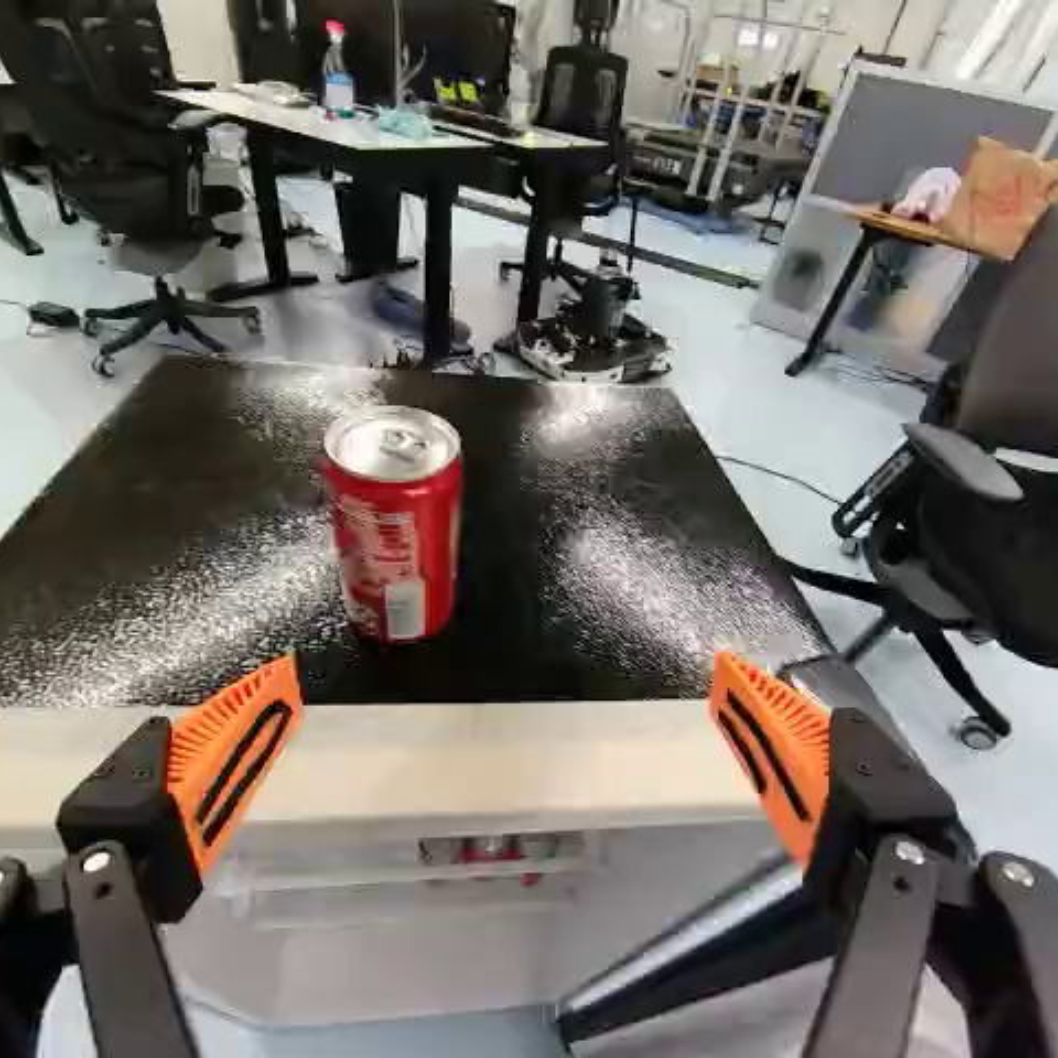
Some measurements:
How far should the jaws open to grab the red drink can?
2.2 in.
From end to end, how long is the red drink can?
4.4 in.
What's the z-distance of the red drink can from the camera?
8.3 in.
